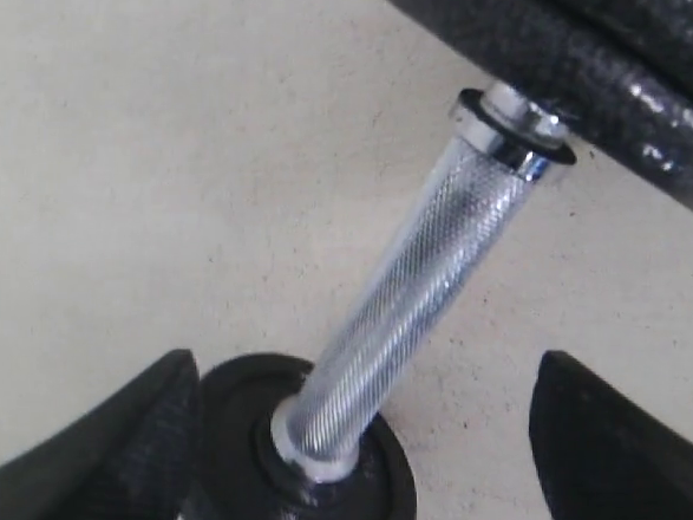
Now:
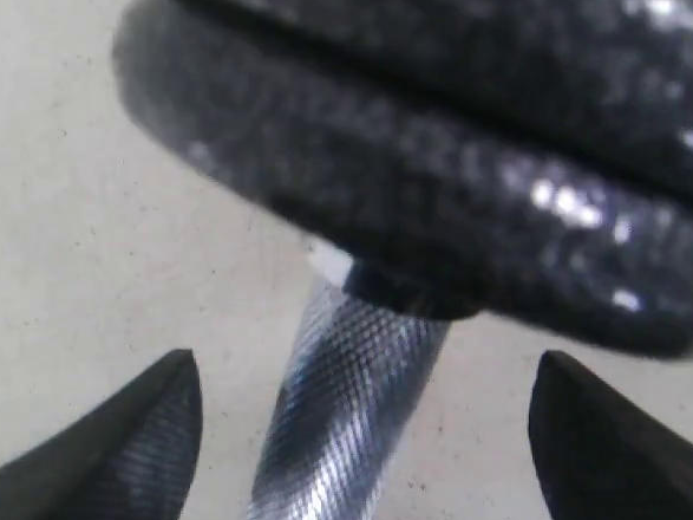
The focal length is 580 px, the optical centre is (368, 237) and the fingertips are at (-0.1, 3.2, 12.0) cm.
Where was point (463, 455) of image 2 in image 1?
[497, 323]
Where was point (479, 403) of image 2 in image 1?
[519, 285]
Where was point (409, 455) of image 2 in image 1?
[456, 317]
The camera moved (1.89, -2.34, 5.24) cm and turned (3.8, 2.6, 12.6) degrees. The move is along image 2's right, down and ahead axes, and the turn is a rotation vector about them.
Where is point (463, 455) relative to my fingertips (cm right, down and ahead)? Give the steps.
In image 1: (497, 323)
Lens distortion: small
Without the rotation = (497, 323) rotated by (-3.8, -2.6, -12.6) degrees = (491, 334)
Disparity in y = 334 − 455 = -121 px
Pixels from centre = 334 − 237 = 97 px
Depth = (focal length × move down − pixels from centre × move ahead) / disparity = (580 × (-2.34) − 97 × 5.24) / (-121) = (-1357.2 − 508.28) / (-121) = -1865.48 / (-121) = 15.4 cm
Right of the camera = (x − centre x) × depth / focal length = (463 − 368) × 15.4 / 580 = 2.5 cm
Down from the camera = (y − centre y) × depth / focal length = (455 − 237) × 15.4 / 580 = 5.8 cm
From the fingertips = (right, down, depth) − fingertips = (2.5, 5.8, 15.4) − (-0.1, 3.2, 12.0) = (2.6, 2.6, 3.4) cm
Would the fingertips close on that exact spot? no
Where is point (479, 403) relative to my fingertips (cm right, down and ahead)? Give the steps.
In image 1: (519, 285)
Lens distortion: small
Without the rotation = (519, 285) rotated by (-3.8, -2.6, -12.6) degrees = (503, 292)
Disparity in y = 292 − 403 = -111 px
Pixels from centre = 292 − 237 = 55 px
Depth = (focal length × move down − pixels from centre × move ahead) / disparity = (580 × (-2.34) − 55 × 5.24) / (-111) = (-1357.2 − 288.2) / (-111) = -1645.4 / (-111) = 14.8 cm
Right of the camera = (x − centre x) × depth / focal length = (479 − 368) × 14.8 / 580 = 2.8 cm
Down from the camera = (y − centre y) × depth / focal length = (403 − 237) × 14.8 / 580 = 4.2 cm
From the fingertips = (right, down, depth) − fingertips = (2.8, 4.2, 14.8) − (-0.1, 3.2, 12.0) = (2.9, 1.0, 2.8) cm
Would the fingertips close on that exact spot? no
